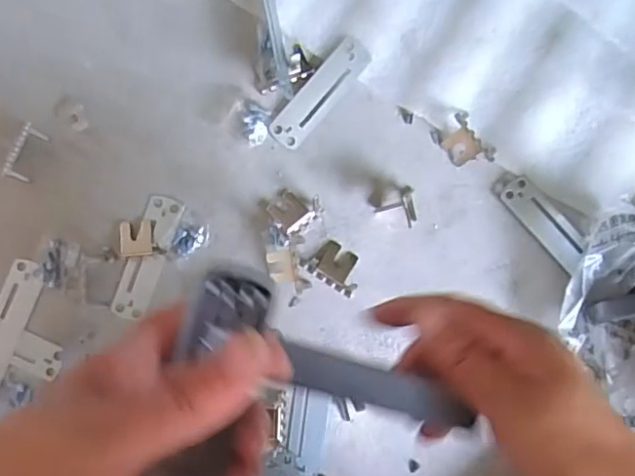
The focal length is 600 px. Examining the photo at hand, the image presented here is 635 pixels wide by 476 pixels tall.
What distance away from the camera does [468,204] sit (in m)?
0.48

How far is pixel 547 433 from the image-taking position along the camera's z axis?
0.834 ft

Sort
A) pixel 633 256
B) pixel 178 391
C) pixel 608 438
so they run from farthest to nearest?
pixel 633 256 → pixel 608 438 → pixel 178 391

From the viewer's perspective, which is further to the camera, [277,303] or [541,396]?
[277,303]

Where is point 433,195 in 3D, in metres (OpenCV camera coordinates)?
(0.090, -0.033, 0.473)

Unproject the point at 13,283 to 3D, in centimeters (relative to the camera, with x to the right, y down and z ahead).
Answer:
(-22.7, 3.4, 43.8)

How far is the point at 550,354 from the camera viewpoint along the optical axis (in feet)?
0.90

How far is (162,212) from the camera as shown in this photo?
45.2 centimetres

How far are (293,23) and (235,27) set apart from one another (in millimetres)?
44

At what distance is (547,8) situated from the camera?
475 millimetres

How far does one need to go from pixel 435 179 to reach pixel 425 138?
1.29 inches

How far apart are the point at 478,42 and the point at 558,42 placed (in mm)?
63

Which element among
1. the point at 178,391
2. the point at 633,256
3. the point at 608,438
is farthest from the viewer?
the point at 633,256

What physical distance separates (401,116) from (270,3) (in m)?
0.13

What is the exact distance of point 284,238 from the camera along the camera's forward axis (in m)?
0.45

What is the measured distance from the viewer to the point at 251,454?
22.9 cm

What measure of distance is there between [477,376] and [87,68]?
1.166ft

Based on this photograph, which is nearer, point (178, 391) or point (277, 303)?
point (178, 391)

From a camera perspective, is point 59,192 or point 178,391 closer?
point 178,391

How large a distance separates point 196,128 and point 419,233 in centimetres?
18.9

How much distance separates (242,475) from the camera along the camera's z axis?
22.9cm

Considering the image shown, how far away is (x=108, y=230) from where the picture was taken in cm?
44.7

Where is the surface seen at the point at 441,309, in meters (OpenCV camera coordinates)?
(0.059, 0.034, 0.292)
